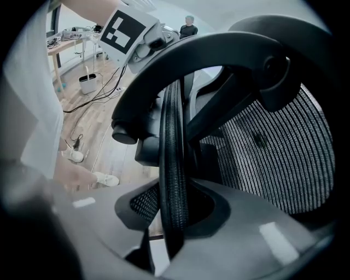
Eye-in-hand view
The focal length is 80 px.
Q1. Does the spot at 119,150 lie beyond 150cm of the camera? Reply YES or NO.
A1. NO.

Q2. From the camera's point of view, which is nearer: the spot at 133,75 or the spot at 121,89?
A2. The spot at 121,89.

Q3. how about the spot at 122,182, is it farther than 100cm from the camera
Reply YES or NO.
A3. NO.

Q4. Which is further into the scene, the spot at 124,79 or the spot at 129,181?
A4. The spot at 124,79.

